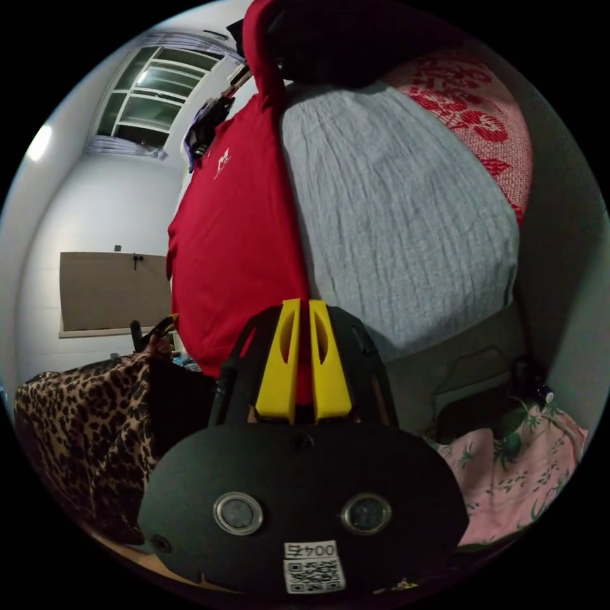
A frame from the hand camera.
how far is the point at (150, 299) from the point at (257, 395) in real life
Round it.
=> ~248 centimetres.
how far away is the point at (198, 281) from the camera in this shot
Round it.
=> ~37 centimetres.
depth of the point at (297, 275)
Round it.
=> ~17 centimetres.
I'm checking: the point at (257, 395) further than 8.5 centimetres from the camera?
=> Nope.
